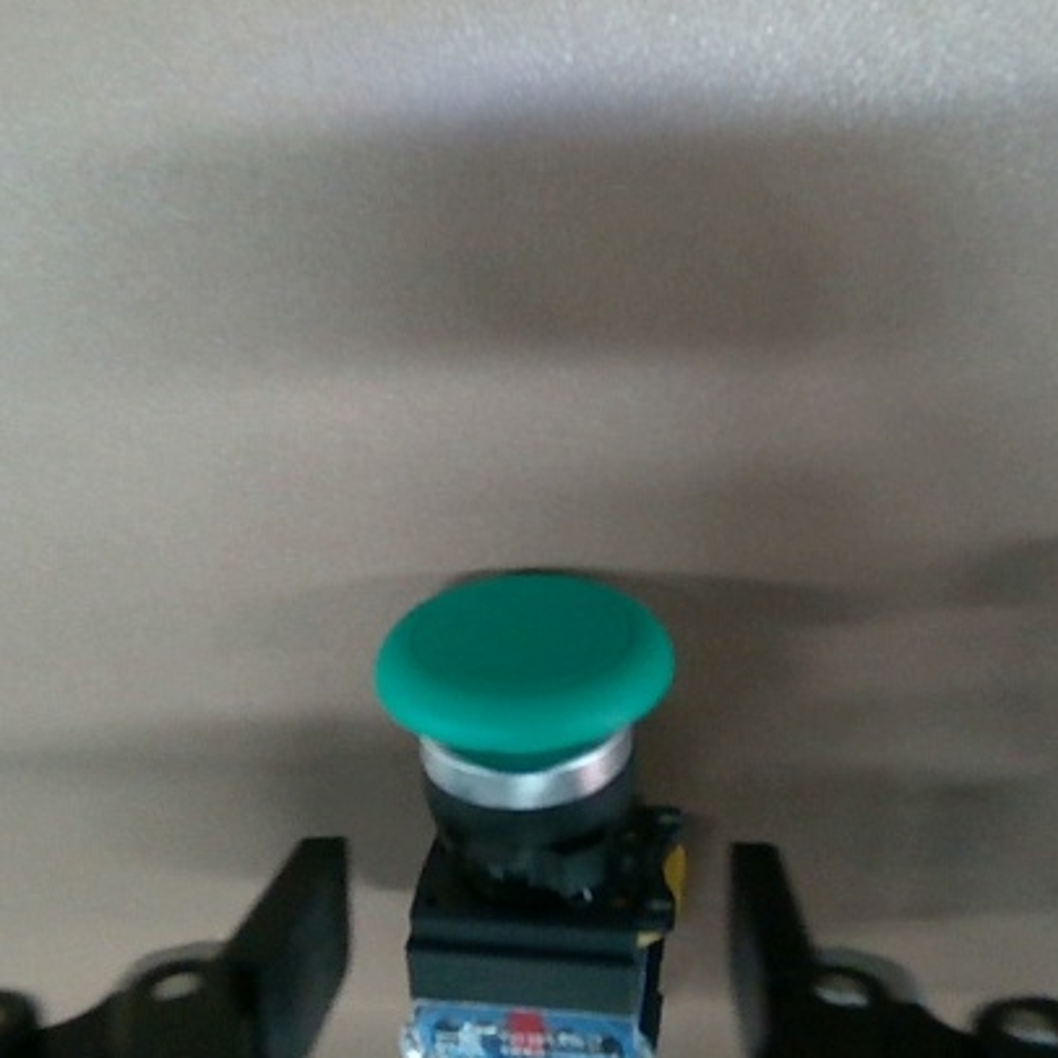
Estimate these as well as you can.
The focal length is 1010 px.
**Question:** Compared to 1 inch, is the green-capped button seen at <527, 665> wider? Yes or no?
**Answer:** Yes

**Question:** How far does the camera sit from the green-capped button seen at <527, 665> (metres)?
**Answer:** 0.131

